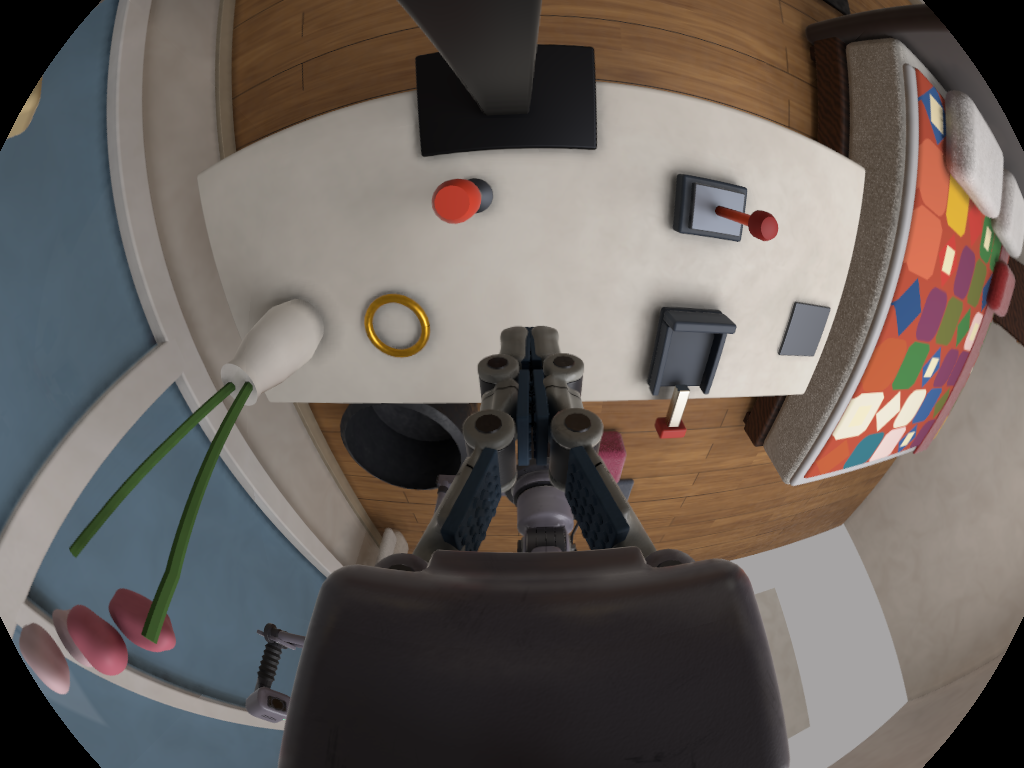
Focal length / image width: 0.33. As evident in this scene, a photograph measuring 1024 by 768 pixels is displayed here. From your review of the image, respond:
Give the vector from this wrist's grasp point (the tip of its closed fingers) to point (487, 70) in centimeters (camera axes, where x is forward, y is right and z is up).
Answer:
(3.1, -2.5, 22.0)

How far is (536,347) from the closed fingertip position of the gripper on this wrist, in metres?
0.01

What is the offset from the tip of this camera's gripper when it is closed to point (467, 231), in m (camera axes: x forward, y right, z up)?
(0.318, -0.072, 0.216)

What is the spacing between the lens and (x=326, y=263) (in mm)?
482

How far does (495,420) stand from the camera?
9.5cm

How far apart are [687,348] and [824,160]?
1.523ft

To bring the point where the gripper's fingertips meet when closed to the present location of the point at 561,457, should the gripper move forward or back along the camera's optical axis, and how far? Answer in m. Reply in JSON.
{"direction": "back", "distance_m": 0.045}

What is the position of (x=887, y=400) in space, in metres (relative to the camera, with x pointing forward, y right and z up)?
(0.875, 1.756, -0.077)

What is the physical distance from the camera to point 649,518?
2336 mm

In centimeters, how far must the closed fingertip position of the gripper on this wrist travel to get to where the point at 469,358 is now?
45.4

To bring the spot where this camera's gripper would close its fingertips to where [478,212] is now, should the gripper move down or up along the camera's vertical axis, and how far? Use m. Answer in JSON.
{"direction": "up", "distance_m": 0.234}

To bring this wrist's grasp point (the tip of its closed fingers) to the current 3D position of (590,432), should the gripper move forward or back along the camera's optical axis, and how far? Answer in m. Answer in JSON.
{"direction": "back", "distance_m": 0.049}

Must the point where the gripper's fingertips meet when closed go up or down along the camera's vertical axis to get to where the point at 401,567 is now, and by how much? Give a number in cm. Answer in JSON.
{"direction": "down", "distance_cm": 4.3}

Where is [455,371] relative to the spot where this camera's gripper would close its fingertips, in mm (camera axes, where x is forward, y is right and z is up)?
(461, -109, 16)

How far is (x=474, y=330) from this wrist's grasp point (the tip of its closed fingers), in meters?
0.43

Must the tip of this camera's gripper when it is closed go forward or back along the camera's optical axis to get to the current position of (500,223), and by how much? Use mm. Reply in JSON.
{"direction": "forward", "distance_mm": 310}

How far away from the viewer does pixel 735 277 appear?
0.47 metres

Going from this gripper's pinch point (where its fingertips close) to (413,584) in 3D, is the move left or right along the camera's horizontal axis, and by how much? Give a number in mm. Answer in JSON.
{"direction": "left", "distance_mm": 23}

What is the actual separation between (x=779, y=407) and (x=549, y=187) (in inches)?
67.97

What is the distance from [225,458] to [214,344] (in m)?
0.49
